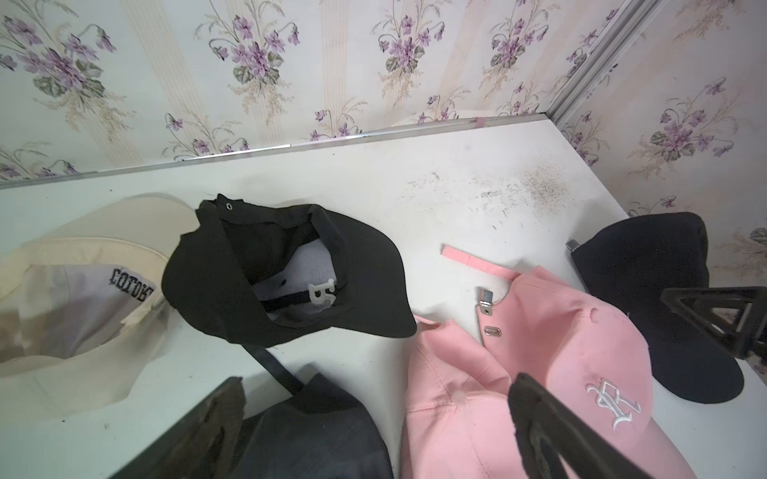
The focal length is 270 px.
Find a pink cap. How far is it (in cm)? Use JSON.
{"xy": [559, 331], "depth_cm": 31.2}
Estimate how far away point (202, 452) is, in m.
0.073
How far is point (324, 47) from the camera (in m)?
0.395
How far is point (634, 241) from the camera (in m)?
0.395
